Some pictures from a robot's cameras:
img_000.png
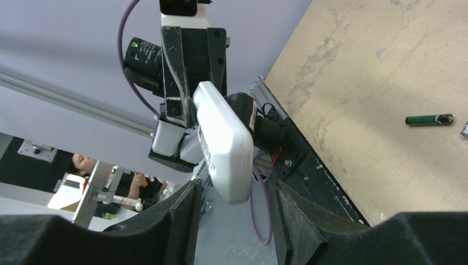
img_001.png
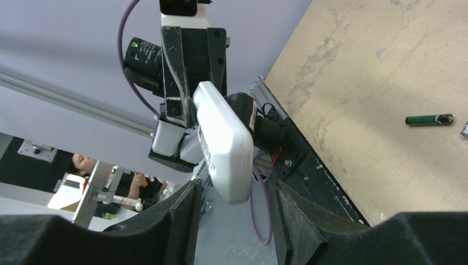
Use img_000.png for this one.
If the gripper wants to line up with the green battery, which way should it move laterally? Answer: right
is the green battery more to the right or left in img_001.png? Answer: right
